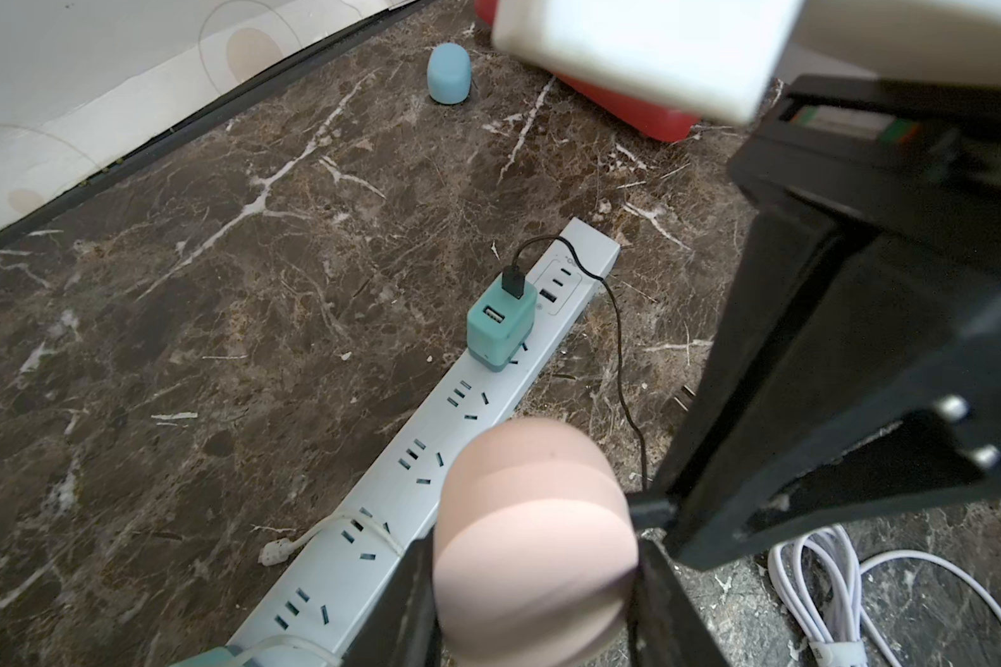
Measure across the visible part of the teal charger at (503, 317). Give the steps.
Real size ≈ 5.4 cm
Edge pixels: (473, 356), (531, 283)
Apparent size = √((531 - 473)² + (356 - 283)²) = 93 px
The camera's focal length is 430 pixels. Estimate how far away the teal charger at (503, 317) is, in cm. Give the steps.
Distance = focal length × real size / apparent size = 430 × 5.4 / 93 = 25.0 cm
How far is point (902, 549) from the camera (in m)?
0.28
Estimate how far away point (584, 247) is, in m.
0.32
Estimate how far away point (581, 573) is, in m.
0.08
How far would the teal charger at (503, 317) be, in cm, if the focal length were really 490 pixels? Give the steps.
Distance = focal length × real size / apparent size = 490 × 5.4 / 93 = 28.5 cm
